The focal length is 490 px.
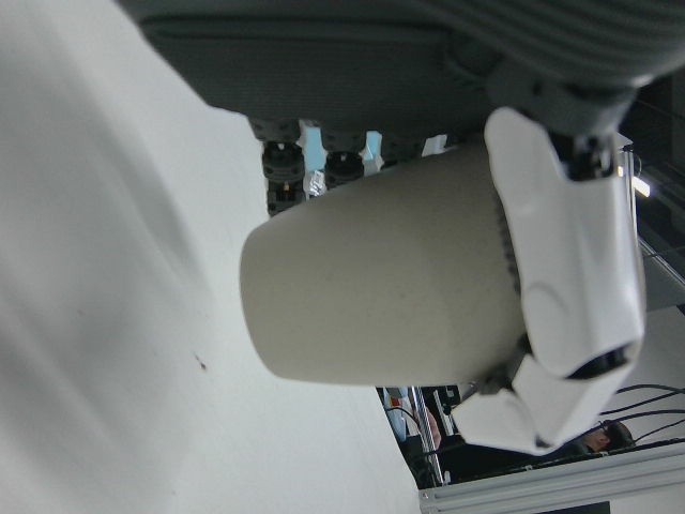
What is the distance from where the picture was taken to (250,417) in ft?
0.95

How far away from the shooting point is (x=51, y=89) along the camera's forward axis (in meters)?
0.19

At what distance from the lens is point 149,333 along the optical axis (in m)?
0.21

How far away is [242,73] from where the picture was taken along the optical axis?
8.7 centimetres

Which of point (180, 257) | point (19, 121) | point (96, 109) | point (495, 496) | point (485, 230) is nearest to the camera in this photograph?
point (485, 230)

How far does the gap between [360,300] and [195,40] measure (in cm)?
6.3

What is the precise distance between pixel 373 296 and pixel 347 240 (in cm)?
1.4

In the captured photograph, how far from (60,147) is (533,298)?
0.18 meters

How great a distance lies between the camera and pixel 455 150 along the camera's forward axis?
0.11 metres

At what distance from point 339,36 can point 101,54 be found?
20.1cm

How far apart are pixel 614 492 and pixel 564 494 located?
0.08 metres

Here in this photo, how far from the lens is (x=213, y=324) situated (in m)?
0.27

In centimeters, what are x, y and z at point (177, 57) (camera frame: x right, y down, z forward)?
(-2.9, -3.4, 8.5)

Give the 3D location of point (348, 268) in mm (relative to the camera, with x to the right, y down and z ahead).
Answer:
(1, 3, 115)

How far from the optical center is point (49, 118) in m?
0.19

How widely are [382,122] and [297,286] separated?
45 millimetres

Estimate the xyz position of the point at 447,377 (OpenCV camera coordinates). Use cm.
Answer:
(2.4, 2.8, 11.5)

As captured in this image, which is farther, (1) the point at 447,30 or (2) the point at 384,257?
(2) the point at 384,257

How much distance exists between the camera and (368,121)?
0.10 meters

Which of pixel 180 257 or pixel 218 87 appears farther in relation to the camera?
pixel 180 257

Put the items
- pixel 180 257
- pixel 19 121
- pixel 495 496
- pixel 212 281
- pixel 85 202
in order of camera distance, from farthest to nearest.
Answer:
pixel 495 496
pixel 212 281
pixel 180 257
pixel 85 202
pixel 19 121

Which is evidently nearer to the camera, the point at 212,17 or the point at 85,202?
the point at 212,17

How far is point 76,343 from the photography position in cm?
17.3
